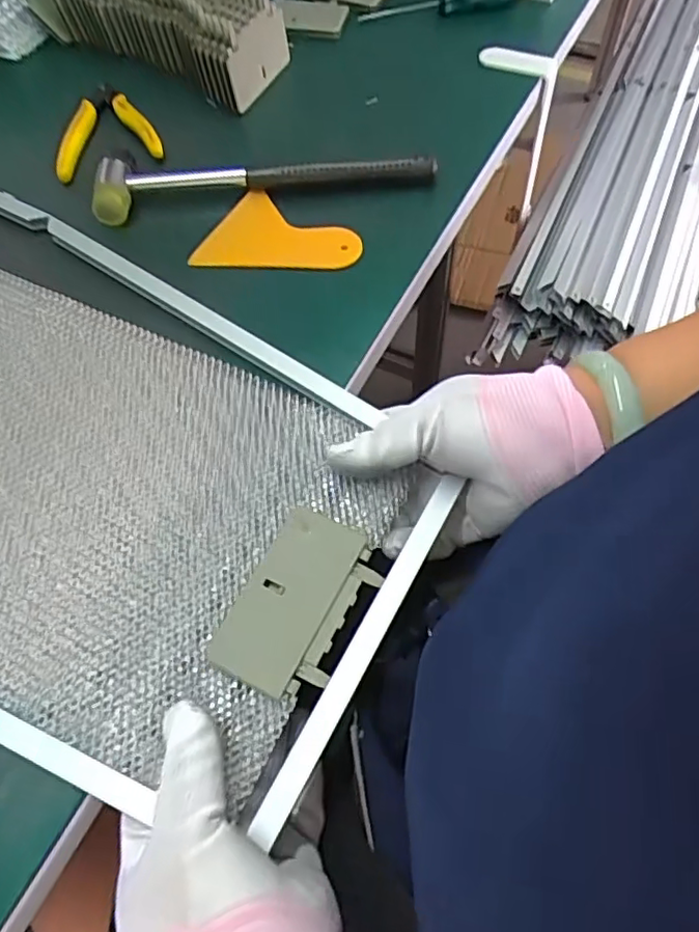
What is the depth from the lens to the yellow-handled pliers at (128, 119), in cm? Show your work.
Edges: (54, 169), (162, 141)
Physical size parallel to the image plane ≈ 8.7 cm
Size in the image = sqrt((162 - 54)^2 + (169 - 141)^2) = 112 px
Focal length ≈ 640 px
Distance from the camera = focal length * physical size / size in the image = 640 * 8.7 / 112 = 49.7 cm
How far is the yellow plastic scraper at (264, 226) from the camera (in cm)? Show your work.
Edges: (196, 248), (363, 252)
Physical size parallel to the image plane ≈ 11.2 cm
Size in the image = sqrt((363 - 196)^2 + (252 - 248)^2) = 167 px
Distance from the camera = focal length * physical size / size in the image = 640 * 11.2 / 167 = 42.9 cm
